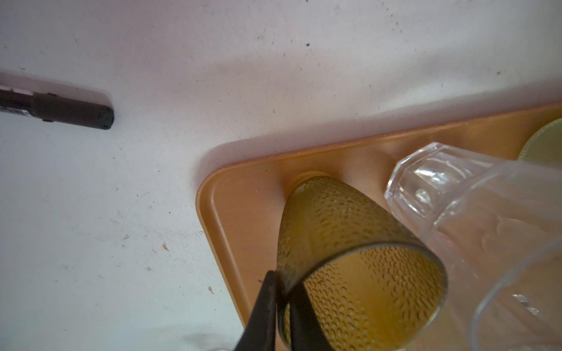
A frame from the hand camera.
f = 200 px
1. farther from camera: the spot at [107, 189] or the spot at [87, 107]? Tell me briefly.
My answer is the spot at [107, 189].
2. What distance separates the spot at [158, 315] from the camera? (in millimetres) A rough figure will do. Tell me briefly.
Somewhere near 222 mm.
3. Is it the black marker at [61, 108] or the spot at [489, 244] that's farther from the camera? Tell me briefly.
The black marker at [61, 108] is farther.
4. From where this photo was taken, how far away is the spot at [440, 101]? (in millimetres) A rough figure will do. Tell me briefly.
Looks like 127 mm.
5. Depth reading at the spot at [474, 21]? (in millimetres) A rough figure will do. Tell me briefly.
110 mm, roughly.
